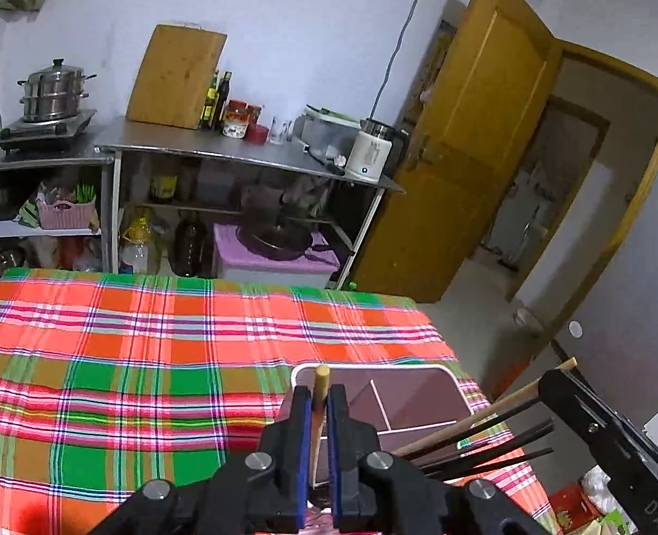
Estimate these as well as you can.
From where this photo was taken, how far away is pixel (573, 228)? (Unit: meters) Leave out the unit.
2.237
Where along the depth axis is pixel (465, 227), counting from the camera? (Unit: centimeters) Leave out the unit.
184.8
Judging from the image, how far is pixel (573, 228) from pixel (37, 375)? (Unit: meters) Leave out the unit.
3.144
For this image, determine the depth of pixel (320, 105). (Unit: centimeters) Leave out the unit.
146.4
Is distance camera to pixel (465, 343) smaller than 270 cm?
Yep
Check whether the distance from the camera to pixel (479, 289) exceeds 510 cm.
Nope
